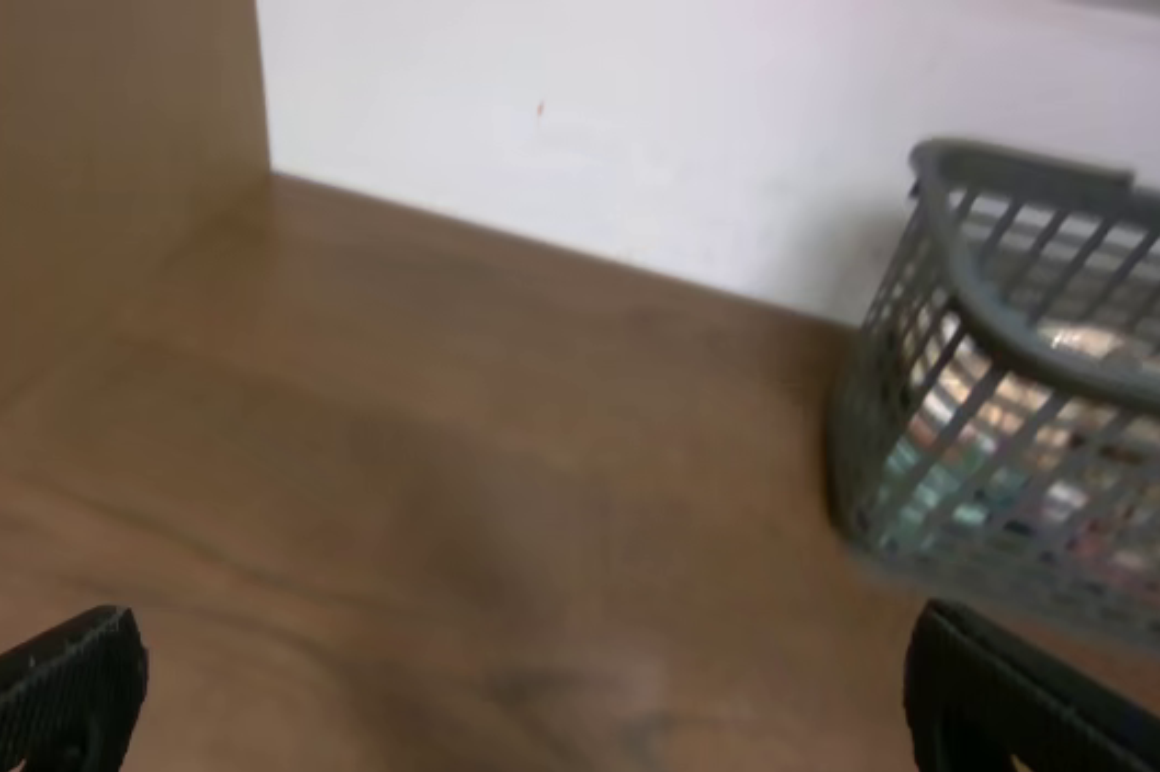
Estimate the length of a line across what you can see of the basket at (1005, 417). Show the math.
Actual span: about 36.9 cm
Opposite edges: (1003, 150), (1003, 602)
Span in pixels = 602 - 150 = 452 px
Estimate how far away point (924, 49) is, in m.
0.65
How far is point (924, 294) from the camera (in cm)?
51.3
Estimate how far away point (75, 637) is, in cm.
7.7
